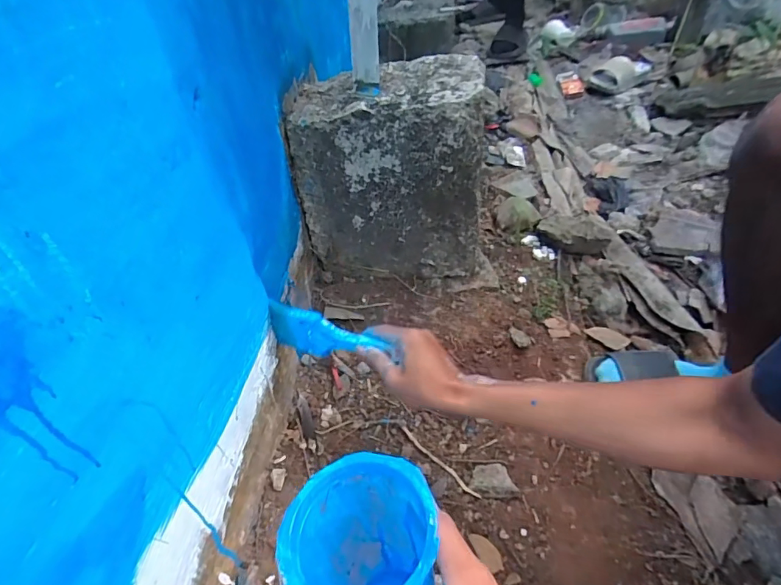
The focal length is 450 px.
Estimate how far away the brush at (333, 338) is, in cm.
56.4
